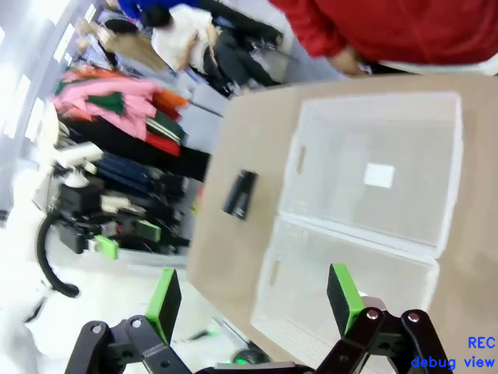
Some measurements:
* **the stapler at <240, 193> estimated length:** 11.1cm
